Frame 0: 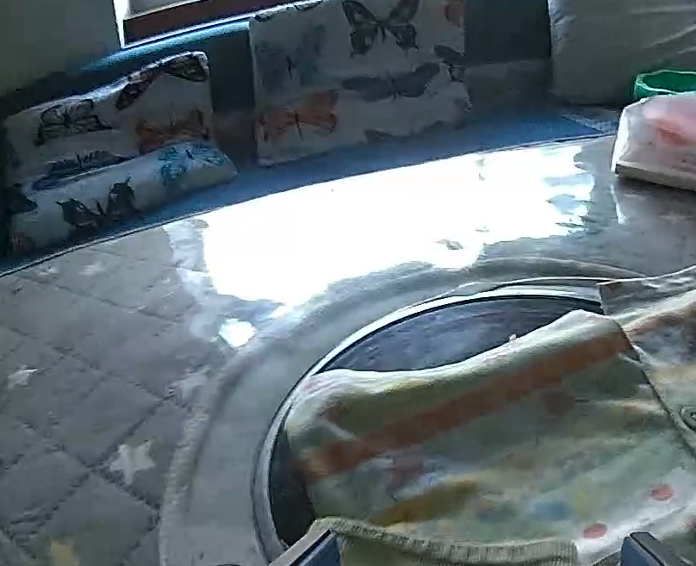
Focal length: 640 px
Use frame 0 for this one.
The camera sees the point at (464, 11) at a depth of 182.8 cm.
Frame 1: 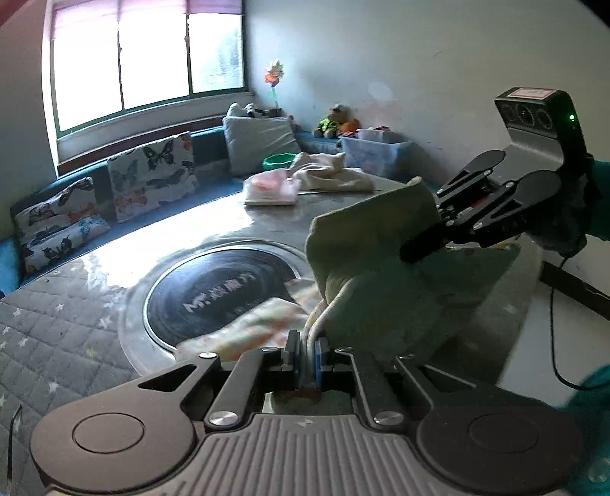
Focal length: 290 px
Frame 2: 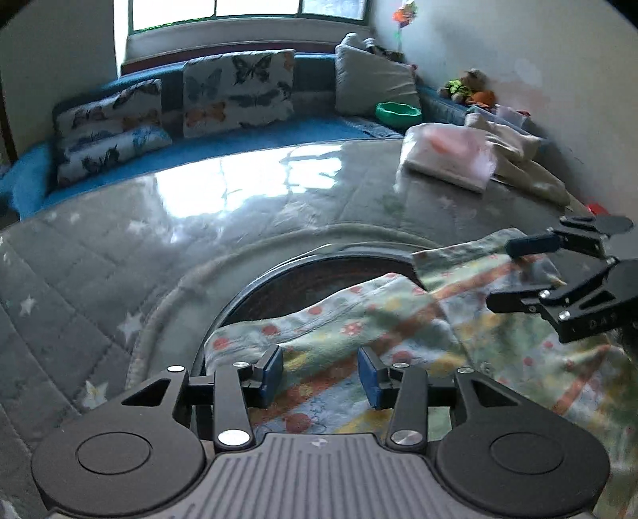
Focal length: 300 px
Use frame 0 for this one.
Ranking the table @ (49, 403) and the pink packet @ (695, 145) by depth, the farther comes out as the pink packet.
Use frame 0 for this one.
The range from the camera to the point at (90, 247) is 53.1 cm.
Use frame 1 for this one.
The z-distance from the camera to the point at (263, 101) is 265.9 cm.
